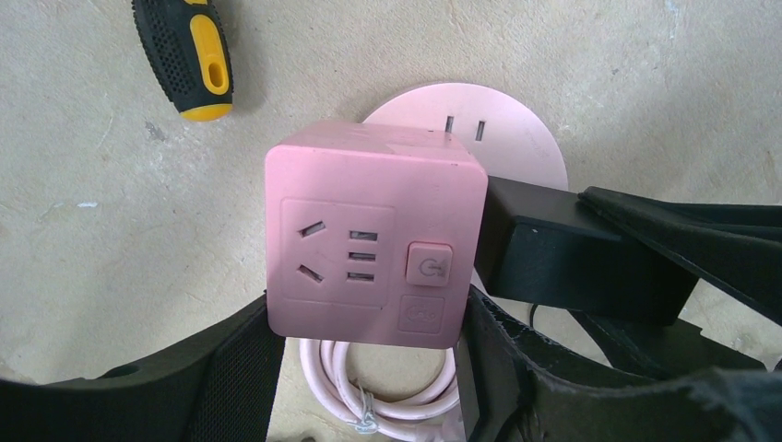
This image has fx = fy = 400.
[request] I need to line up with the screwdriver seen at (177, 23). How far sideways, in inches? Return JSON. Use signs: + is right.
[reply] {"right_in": -2.8}
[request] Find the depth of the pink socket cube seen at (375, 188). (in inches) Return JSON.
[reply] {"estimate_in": 4.0}
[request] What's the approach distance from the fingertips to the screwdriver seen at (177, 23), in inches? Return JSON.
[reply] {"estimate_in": 2.7}
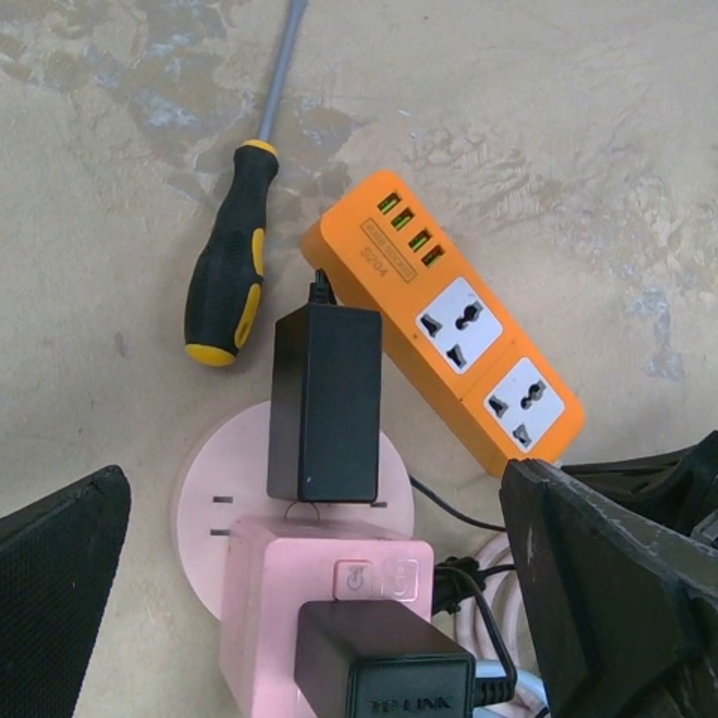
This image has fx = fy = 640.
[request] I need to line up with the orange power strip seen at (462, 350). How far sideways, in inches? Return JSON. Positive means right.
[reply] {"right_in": 2.2}
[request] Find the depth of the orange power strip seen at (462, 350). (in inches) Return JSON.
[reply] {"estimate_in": 11.6}
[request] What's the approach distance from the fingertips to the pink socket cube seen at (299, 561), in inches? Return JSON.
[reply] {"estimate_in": 0.3}
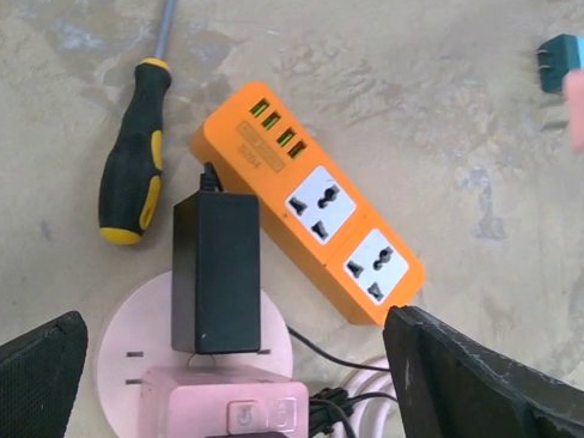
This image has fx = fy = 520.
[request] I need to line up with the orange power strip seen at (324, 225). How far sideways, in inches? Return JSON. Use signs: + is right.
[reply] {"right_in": 1.5}
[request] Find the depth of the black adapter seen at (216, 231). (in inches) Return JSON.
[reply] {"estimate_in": 8.8}
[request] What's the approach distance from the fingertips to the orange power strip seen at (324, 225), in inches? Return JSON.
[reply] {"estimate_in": 4.5}
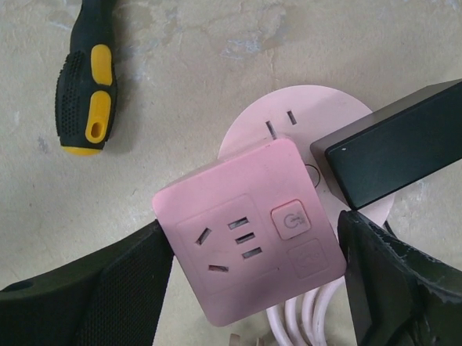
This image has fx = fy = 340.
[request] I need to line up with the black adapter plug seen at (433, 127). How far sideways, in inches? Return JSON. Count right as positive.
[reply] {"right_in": 2.8}
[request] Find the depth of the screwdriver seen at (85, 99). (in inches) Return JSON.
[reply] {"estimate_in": 7.0}
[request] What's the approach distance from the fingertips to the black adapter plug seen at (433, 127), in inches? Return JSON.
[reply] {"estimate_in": 0.8}
